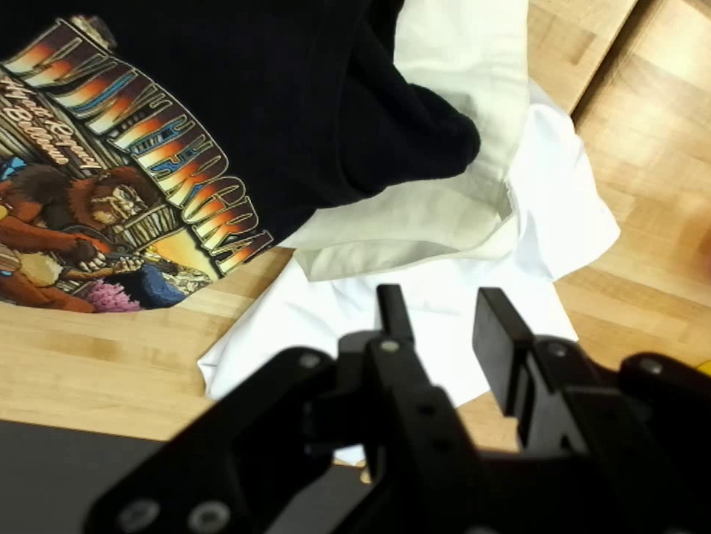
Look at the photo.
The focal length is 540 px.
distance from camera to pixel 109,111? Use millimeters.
296 millimeters
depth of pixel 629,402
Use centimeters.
10.3 centimeters
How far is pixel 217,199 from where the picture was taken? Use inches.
13.6 inches
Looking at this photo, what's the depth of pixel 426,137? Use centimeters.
33.5 centimeters
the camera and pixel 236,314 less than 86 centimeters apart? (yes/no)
Yes
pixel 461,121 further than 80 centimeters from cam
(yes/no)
No
